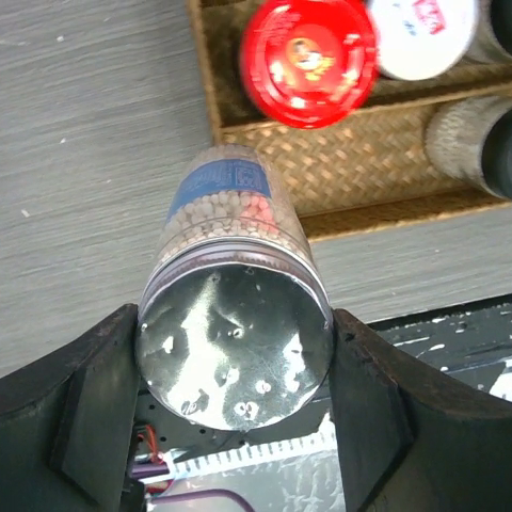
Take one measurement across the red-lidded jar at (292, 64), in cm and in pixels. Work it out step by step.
Actual size ≈ 6.4 cm
Edges: (240, 64), (374, 64)
Apparent size = 374 - 240 = 134 px
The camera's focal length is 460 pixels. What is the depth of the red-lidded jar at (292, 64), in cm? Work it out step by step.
Distance from the camera = focal length * actual size / apparent size = 460 * 6.4 / 134 = 22.0 cm
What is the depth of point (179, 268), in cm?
12.0
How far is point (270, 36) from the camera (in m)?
0.212
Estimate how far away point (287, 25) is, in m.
0.210
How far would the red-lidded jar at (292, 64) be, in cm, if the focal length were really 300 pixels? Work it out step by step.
Distance from the camera = focal length * actual size / apparent size = 300 * 6.4 / 134 = 14.3 cm
